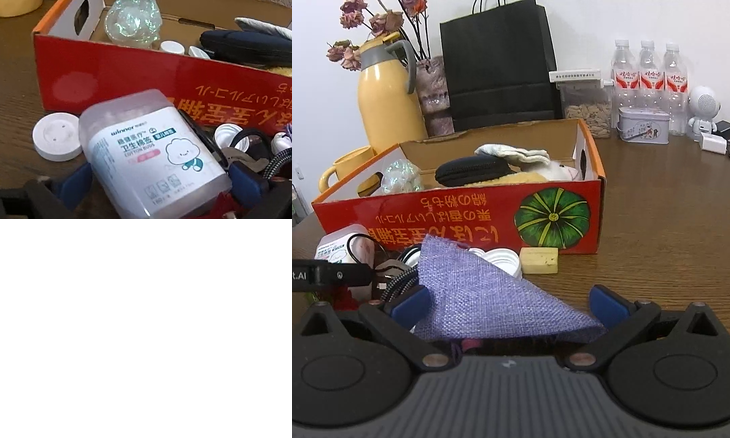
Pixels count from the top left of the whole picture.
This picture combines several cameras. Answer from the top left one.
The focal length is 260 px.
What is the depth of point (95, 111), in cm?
15.2
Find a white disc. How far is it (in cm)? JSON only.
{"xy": [56, 136], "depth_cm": 17.3}
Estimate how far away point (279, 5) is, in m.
0.36
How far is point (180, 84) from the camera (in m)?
0.18
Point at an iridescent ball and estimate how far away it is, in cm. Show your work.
Location: (132, 20)
Edges: (106, 15), (162, 24)
Span in the image = √((162 - 106)² + (24 - 15)²) = 57 px
True span ≈ 5.9 cm
Distance from the camera = focal length · true span / span in the image = 260 · 5.9 / 57 = 26.9 cm
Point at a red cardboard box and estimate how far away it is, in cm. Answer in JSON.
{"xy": [230, 90], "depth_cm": 18.5}
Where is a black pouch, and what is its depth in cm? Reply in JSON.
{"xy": [254, 48], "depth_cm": 22.4}
